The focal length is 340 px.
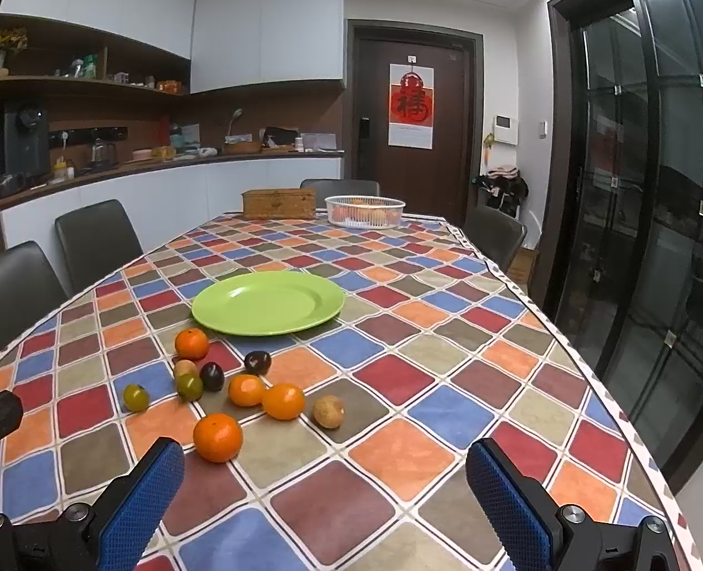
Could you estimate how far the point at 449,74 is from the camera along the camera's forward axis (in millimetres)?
2220

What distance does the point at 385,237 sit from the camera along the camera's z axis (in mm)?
943

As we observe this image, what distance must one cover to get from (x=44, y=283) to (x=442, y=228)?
127.4 centimetres

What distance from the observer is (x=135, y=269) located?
2.227ft

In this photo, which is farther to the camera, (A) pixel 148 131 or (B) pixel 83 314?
(A) pixel 148 131

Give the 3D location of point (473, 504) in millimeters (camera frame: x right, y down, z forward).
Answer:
(94, 156, 204)

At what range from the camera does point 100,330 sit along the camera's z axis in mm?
411

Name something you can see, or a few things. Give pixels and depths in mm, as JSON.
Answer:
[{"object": "green plate", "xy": [268, 301], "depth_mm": 502}]

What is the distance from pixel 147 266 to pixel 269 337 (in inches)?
18.15

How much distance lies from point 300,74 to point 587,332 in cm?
220.5

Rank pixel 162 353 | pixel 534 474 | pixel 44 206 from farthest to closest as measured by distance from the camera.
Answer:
pixel 44 206
pixel 162 353
pixel 534 474

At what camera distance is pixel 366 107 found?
235.1cm

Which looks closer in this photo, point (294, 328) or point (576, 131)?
point (294, 328)

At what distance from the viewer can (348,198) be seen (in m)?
1.201

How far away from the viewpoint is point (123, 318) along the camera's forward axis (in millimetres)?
449

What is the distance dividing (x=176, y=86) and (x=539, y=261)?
2616 millimetres

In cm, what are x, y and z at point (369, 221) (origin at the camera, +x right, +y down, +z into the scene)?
(5.6, -19.7, 104.0)

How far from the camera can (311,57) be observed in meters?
1.801
